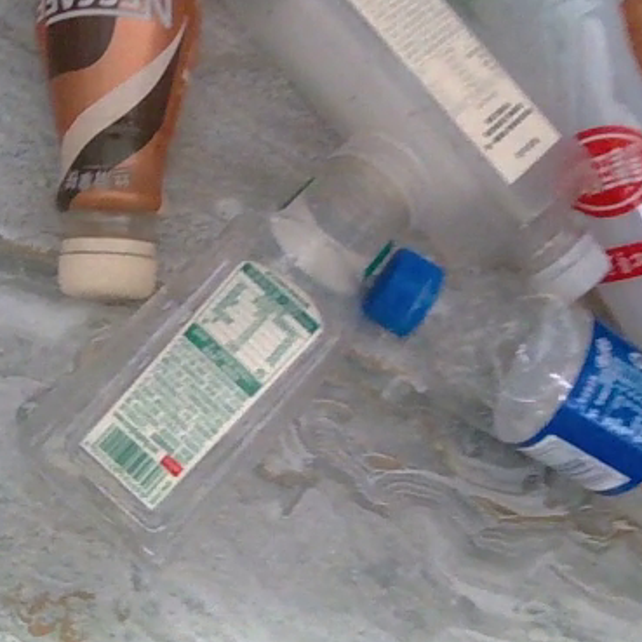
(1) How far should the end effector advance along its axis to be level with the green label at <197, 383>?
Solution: 0.09m.
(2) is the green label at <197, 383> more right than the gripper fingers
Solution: No.
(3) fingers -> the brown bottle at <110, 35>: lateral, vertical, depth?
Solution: Left by 0.06m, up by 0.04m, forward by 0.16m.
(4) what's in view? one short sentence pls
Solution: Several plastic bottles, some clear and one brown, lying on a grey marbled surface.
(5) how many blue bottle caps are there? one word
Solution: One
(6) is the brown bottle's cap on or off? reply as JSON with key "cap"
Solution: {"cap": "on"}
